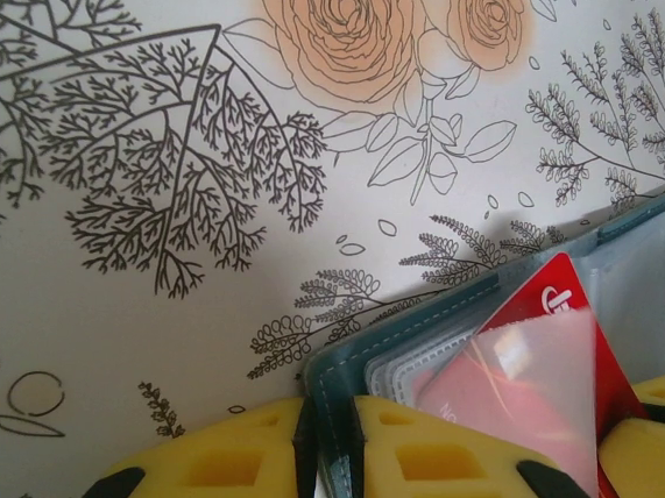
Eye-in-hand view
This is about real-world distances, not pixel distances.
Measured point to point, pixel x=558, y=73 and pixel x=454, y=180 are 5.1 cm apart.
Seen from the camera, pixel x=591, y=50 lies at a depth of 13.6 cm.
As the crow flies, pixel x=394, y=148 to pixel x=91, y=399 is 7.6 cm.
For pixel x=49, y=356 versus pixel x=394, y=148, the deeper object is pixel x=394, y=148.
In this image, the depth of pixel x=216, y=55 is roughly 8.0 cm.
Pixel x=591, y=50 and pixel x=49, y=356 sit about 15.8 cm from each other.
